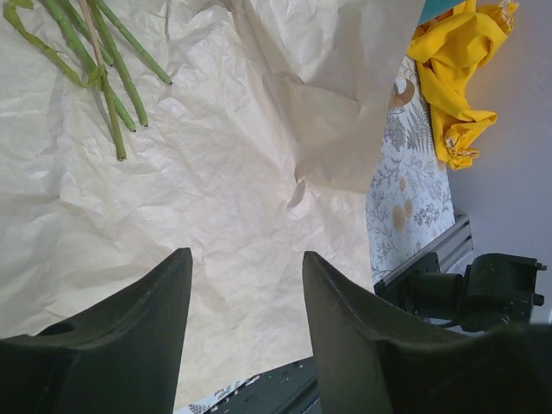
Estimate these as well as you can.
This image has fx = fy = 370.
Operator: Quick check: how far is point (145, 228) from point (10, 333) in cm?
Robot: About 10.0cm
Operator: What's the z-distance of point (417, 143) from the camera in cm?
Robot: About 61.6cm
Operator: Work out how far point (148, 280) is from the camera's viewpoint. Give it in cm.
Robot: About 10.5cm
Operator: Checking: how far is point (478, 392) from my camera right now in cm?
Robot: About 4.1cm
Operator: Between point (58, 83) and point (145, 228), how much farther out is the latter in cm?
Robot: About 3.4cm
Operator: Would you say point (10, 333) is behind point (461, 28), depth-wise, from the camera's view?
Robot: No
